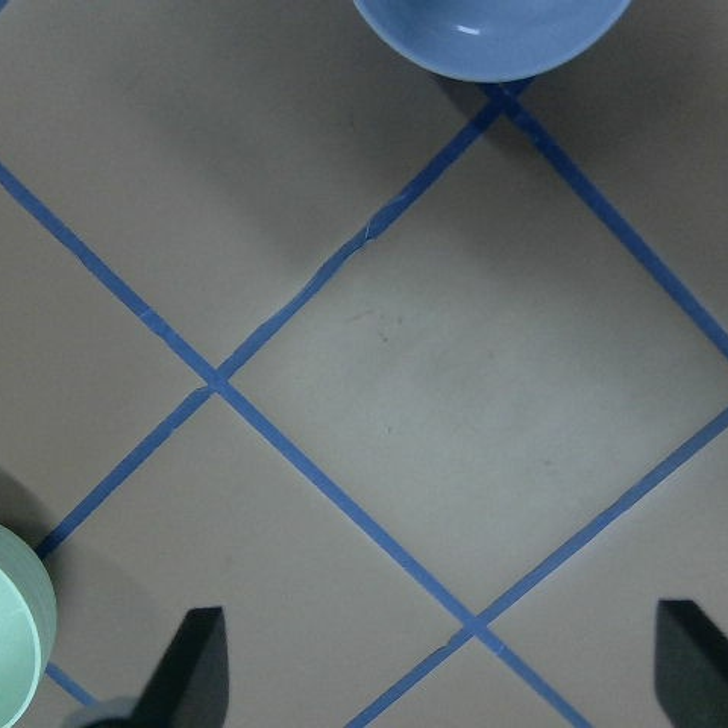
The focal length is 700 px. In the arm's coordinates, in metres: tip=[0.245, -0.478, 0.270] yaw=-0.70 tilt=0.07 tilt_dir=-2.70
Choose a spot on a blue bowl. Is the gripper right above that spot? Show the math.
Blue bowl: pixel (460, 38)
Spot straight below the gripper: (418, 379)
Offset right in the image ≈ 0.023 m
Offset up in the image ≈ 0.190 m
Image right, in the arm's axes = (cos(yaw), sin(yaw)) = (cos(-0.70), sin(-0.70)) = (0.765, -0.644)
Image up, in the arm's axes = (-sin(yaw), cos(yaw)) = (0.644, 0.765)
Move = offset right × image right + offset up × image up = 0.023 × (0.765, -0.644) + 0.190 × (0.644, 0.765) = (0.140, 0.131) m
Target = tip + move = (0.245, -0.478) + (0.140, 0.131) = (0.385, -0.347) m
Length of the move = √(0.140² + 0.131²) = 0.192 m
Lined up (within 0.02 m)? 0.192 ≥ 0.02, so no
